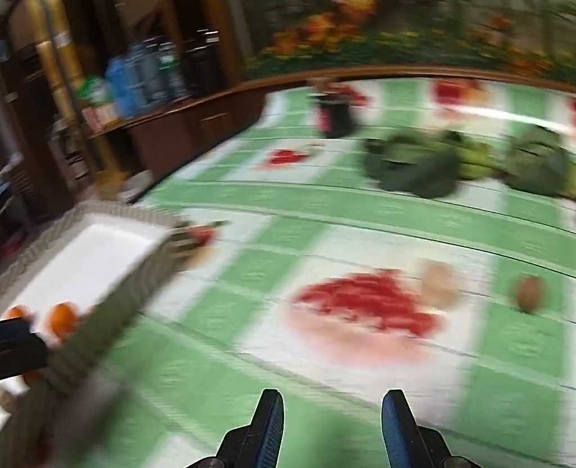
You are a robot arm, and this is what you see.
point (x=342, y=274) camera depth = 24.2 centimeters
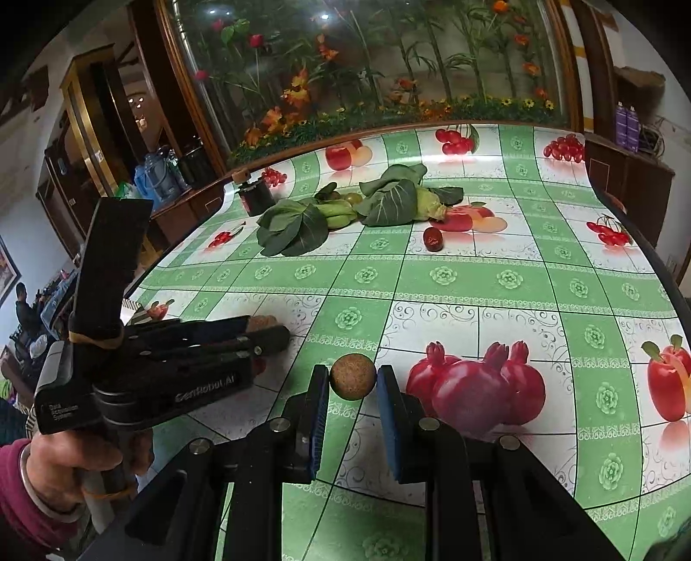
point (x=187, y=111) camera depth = 106.5 centimeters
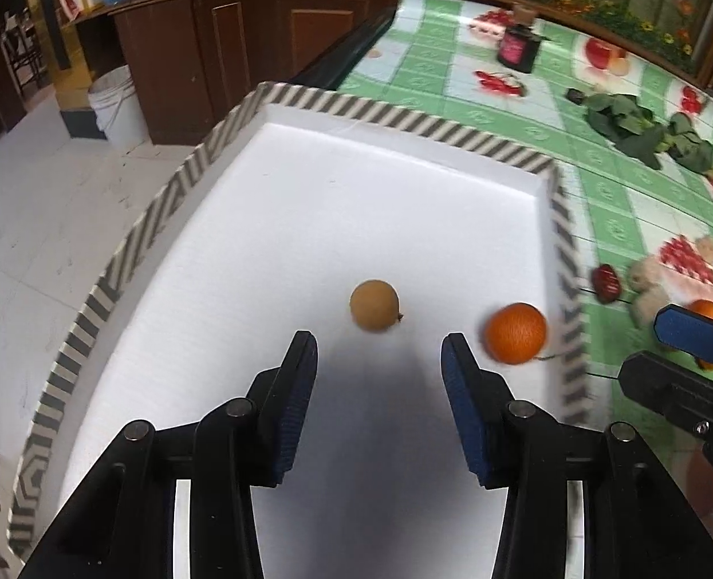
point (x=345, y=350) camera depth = 16.9 centimeters
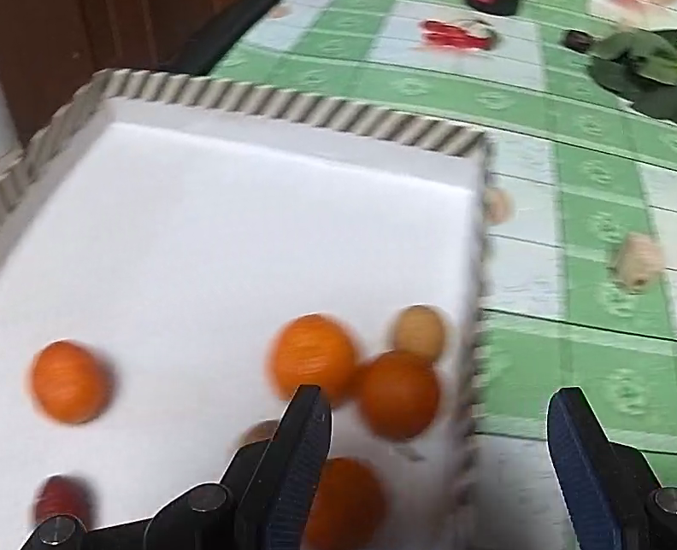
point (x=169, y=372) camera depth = 19.9 centimeters
